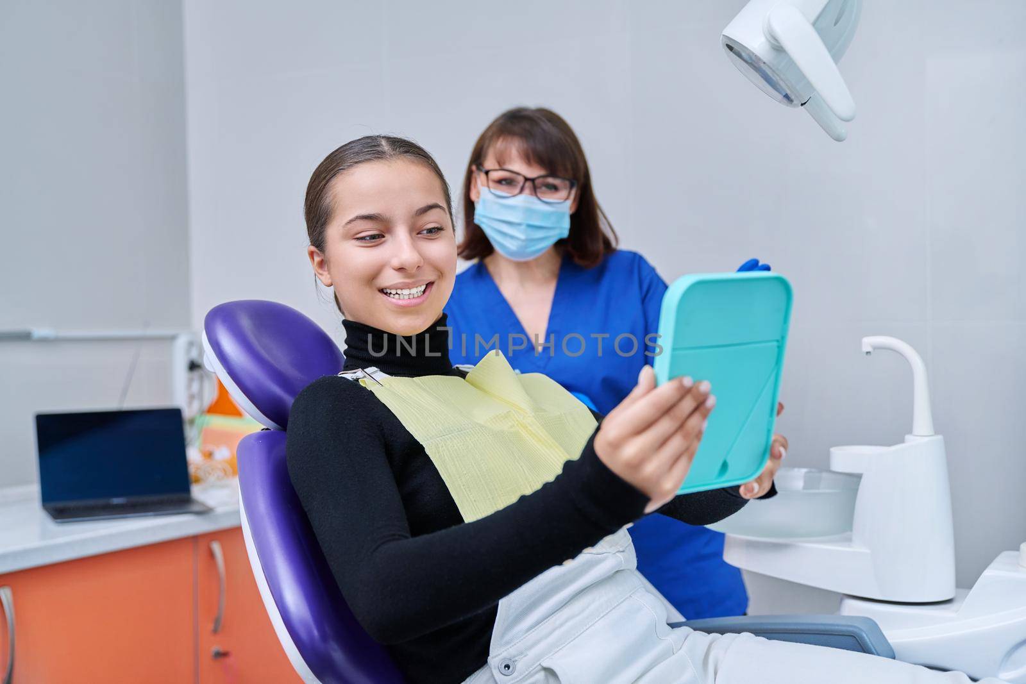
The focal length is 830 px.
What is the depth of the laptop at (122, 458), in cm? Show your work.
Edges: (38, 468), (187, 458)
Physical size ≈ 32.4 cm
Size in pixels = √((187 - 38)² + (468 - 458)²) = 149 px
Depth = focal length × physical size / size in pixels = 830 × 32.4 / 149 = 180.5 cm
